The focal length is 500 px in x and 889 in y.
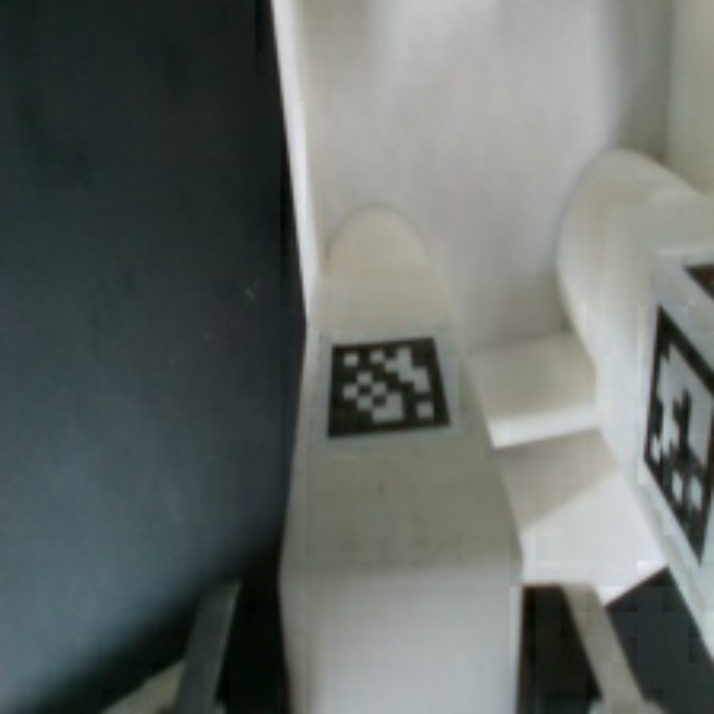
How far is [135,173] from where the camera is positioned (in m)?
0.148

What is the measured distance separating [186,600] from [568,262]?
0.136m

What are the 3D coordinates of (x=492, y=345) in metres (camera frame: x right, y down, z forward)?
(0.040, -0.001, 0.154)

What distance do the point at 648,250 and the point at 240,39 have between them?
0.354 ft

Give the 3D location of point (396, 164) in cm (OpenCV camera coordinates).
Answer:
(1.0, -3.0, 14.6)

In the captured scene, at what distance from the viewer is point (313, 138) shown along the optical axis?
0.472ft

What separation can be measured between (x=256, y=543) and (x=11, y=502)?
8.1cm

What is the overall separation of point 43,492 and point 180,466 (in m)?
0.046

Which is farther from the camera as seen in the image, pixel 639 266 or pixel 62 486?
pixel 62 486

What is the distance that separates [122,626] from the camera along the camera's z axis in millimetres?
173

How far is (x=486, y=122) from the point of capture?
144 mm

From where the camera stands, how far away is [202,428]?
0.161 metres

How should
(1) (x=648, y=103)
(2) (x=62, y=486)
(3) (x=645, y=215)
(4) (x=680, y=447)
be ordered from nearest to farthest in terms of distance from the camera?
(4) (x=680, y=447), (3) (x=645, y=215), (1) (x=648, y=103), (2) (x=62, y=486)

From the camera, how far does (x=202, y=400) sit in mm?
160

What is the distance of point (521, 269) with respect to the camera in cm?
15.1

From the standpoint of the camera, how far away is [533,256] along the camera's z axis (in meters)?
0.150

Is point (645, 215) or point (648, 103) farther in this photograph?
point (648, 103)

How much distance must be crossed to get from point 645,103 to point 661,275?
5.0cm

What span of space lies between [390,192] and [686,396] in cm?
8.1

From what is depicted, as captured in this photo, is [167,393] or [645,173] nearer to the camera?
[645,173]

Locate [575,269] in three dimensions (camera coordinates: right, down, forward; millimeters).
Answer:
(58, -12, 137)

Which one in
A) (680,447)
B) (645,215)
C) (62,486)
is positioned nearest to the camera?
(680,447)

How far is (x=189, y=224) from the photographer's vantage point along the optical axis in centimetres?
15.0
